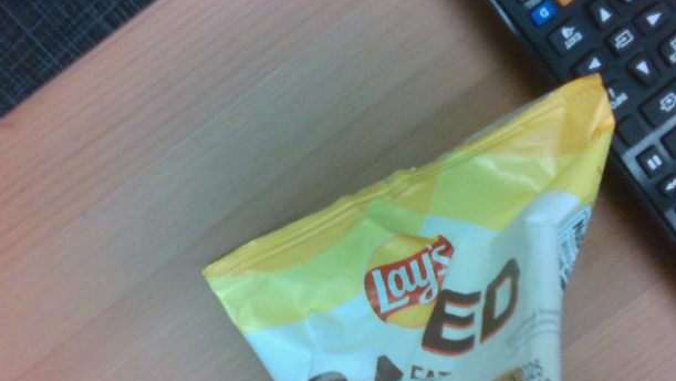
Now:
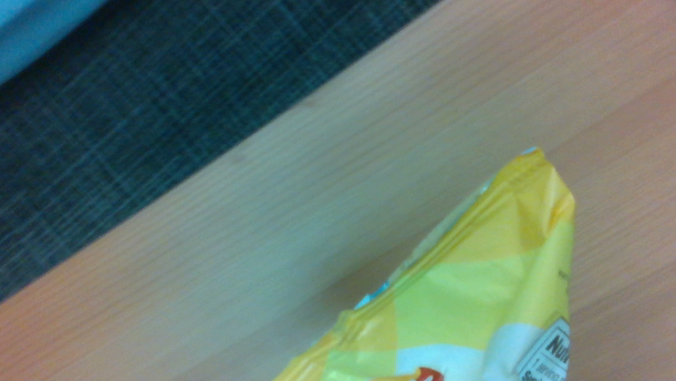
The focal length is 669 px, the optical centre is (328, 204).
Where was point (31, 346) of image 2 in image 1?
out of view
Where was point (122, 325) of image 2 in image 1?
out of view
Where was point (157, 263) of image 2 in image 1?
out of view
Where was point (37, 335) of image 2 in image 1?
out of view
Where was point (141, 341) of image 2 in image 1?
out of view
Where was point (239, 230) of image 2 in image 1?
out of view
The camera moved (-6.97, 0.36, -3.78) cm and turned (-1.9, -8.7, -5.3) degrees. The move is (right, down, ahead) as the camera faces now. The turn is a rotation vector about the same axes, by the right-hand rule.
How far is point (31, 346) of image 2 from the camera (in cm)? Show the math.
Match in image 1: out of view, so can't triangulate
Estimated depth ~ 28.7 cm
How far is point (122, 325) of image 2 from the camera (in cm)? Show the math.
Match in image 1: out of view, so can't triangulate
Estimated depth ~ 28.0 cm
